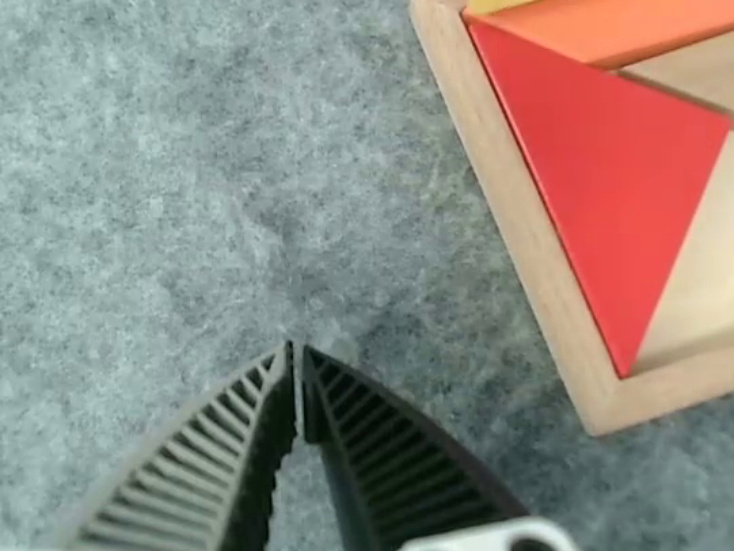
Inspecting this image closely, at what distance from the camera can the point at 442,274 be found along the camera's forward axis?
0.14 meters

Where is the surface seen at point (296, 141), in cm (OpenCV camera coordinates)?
(-1.6, -3.1, 14.2)

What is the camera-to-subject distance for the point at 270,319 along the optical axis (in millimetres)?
137

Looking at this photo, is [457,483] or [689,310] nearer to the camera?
[457,483]

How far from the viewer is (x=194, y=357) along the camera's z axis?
0.444 feet

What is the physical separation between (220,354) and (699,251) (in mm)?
104

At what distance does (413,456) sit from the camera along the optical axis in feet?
0.30

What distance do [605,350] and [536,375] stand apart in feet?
0.05

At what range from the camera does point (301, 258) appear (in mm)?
138

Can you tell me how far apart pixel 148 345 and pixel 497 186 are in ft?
0.28

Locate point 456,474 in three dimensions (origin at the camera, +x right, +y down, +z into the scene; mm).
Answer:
(13, 28, 88)

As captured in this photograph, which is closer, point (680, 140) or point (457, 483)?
point (457, 483)

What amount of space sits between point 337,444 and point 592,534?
65mm

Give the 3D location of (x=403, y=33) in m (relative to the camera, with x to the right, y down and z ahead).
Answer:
(0.009, -0.057, 0.145)

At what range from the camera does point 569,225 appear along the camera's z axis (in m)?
0.13

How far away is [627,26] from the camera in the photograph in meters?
0.14

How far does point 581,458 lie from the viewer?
5.15 inches

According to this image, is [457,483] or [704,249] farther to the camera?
[704,249]

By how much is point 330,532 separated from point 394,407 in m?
0.04

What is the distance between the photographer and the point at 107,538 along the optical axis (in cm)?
7.7

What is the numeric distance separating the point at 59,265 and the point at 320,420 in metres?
0.07
